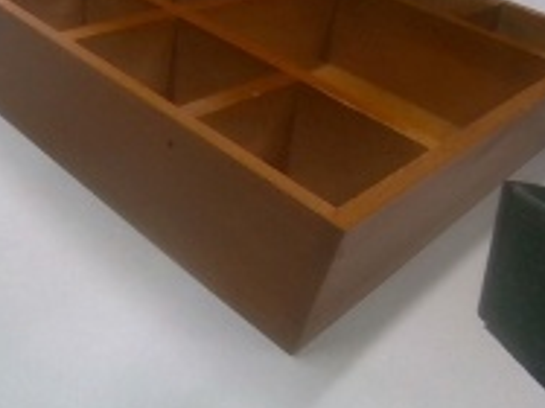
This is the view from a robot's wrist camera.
how far is the spot at pixel (112, 301) from the spot at pixel (126, 132) in real life
In meters, please.
Answer: It's about 0.056 meters.
Between the spot at pixel (126, 132) and the spot at pixel (13, 141), which is further from where the shot was taken?
Answer: The spot at pixel (13, 141) is farther.
Estimate the distance that separates the spot at pixel (112, 170) and the spot at pixel (415, 222). In meters, please.
Answer: ~0.104 meters
In three-dimensional space, how far apart are the spot at pixel (190, 88) and the spot at pixel (476, 170) in meters?
Answer: I get 0.116 meters.
Need the farther of the spot at pixel (190, 88) and the spot at pixel (415, 222) from the camera.
Answer: Farther: the spot at pixel (190, 88)
